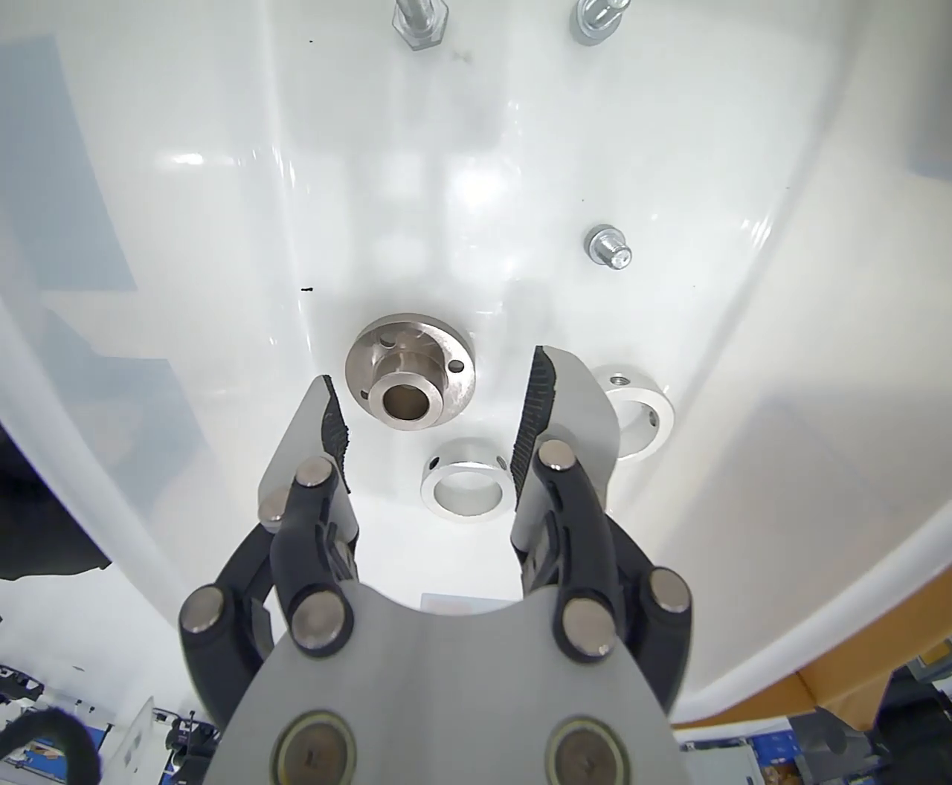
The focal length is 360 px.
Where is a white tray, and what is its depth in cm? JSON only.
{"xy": [224, 224], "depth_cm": 12.8}
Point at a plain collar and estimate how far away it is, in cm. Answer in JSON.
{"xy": [468, 490], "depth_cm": 21.1}
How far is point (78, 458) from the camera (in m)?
0.065
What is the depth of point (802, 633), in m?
0.100
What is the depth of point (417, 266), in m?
0.134
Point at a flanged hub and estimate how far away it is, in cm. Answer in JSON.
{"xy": [409, 372], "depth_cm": 13.6}
